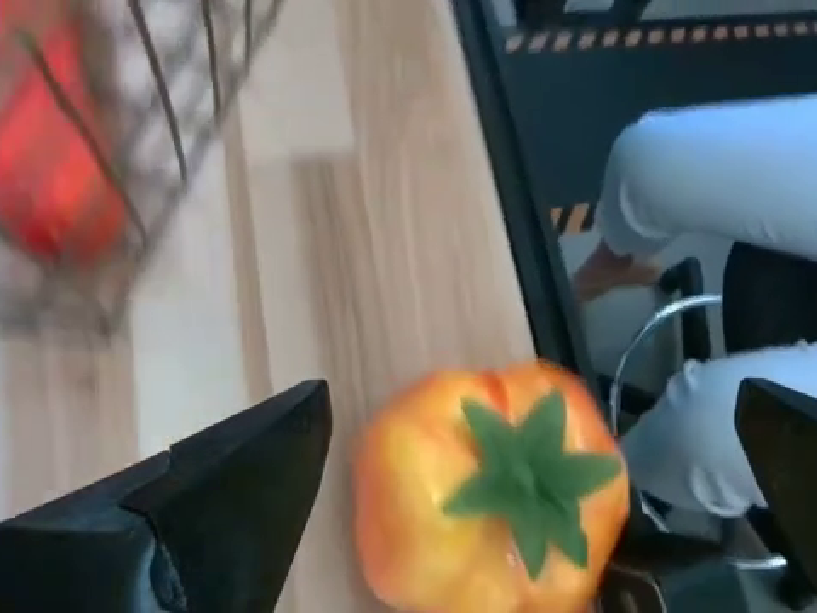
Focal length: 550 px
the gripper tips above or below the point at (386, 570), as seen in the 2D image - above
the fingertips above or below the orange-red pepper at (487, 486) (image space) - above
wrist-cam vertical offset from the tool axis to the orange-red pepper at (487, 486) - down: 3 centimetres
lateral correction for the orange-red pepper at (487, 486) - left: 1 centimetre
